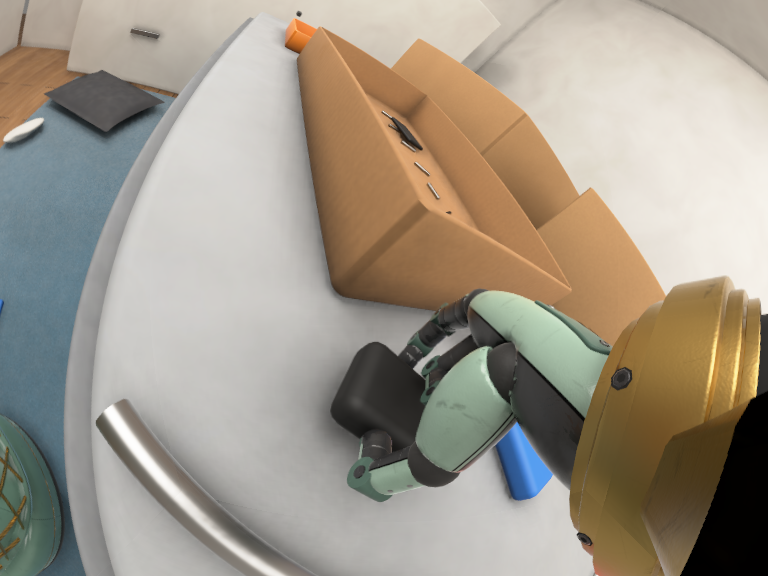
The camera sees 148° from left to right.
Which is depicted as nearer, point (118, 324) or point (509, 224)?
point (118, 324)

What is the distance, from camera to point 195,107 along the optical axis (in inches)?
8.11

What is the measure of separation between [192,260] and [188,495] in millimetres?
121

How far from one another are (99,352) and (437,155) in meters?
0.621

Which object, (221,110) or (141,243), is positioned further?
(221,110)

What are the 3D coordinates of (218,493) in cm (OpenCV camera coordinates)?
(-6.9, 8.5, 9.0)

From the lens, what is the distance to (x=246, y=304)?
5.96 inches

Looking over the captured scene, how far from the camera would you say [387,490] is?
0.087 meters

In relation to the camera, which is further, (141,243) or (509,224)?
(509,224)

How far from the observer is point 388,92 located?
0.599m

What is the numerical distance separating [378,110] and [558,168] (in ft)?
1.548

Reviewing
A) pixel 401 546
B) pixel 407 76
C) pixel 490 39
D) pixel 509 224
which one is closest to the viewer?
pixel 401 546

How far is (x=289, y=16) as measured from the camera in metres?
1.123

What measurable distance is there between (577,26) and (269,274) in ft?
8.936

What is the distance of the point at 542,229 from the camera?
519 millimetres

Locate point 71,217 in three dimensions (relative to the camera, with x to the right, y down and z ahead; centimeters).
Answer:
(-108.2, -24.4, 60.2)

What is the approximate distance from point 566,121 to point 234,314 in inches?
81.49

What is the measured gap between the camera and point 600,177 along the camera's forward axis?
1.271 metres

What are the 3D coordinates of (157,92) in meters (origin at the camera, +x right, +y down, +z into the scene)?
(-1.382, -1.193, 1.165)

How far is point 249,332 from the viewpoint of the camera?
0.144 m

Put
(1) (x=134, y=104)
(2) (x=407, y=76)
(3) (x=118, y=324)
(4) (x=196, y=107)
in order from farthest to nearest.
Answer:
1. (1) (x=134, y=104)
2. (2) (x=407, y=76)
3. (4) (x=196, y=107)
4. (3) (x=118, y=324)

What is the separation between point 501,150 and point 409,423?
0.603 meters

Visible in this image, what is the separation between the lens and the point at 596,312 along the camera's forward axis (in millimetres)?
421
